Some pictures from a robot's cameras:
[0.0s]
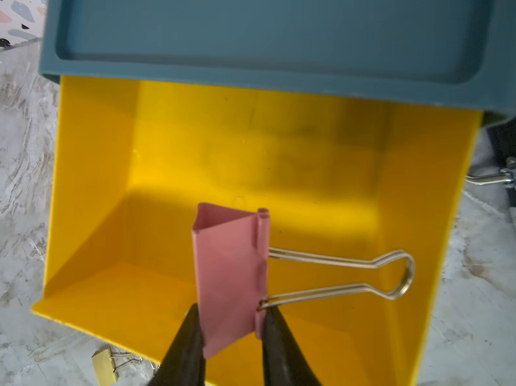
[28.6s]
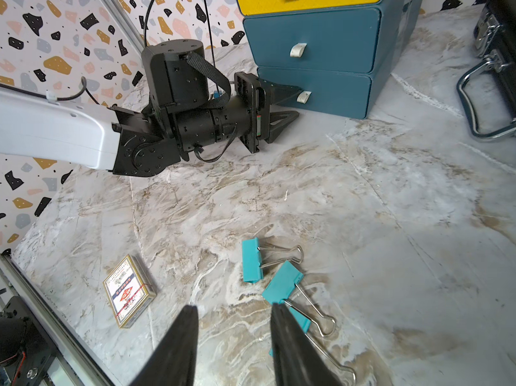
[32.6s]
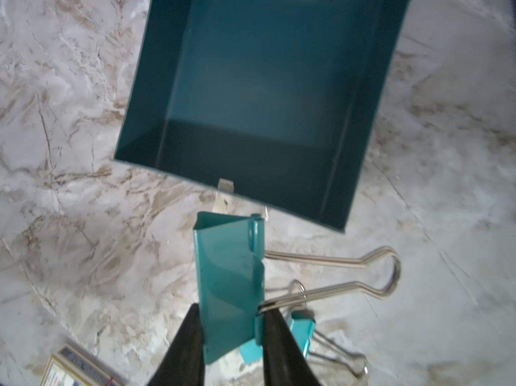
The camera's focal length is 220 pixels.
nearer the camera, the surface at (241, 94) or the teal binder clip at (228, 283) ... the teal binder clip at (228, 283)
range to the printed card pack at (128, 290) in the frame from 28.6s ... 313 mm
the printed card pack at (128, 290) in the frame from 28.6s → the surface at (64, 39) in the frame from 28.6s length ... 683 mm
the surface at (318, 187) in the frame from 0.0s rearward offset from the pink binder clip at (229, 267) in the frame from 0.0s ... 71 mm
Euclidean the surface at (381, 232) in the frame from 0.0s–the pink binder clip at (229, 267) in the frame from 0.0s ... 103 mm
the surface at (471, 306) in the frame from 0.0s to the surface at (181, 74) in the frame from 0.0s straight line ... 372 mm
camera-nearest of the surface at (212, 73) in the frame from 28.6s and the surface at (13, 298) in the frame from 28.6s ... the surface at (212, 73) in the frame from 28.6s
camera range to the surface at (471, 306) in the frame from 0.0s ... 276 mm
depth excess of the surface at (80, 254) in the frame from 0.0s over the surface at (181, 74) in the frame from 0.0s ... 48 mm
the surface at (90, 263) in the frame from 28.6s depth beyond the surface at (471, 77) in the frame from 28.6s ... 63 mm
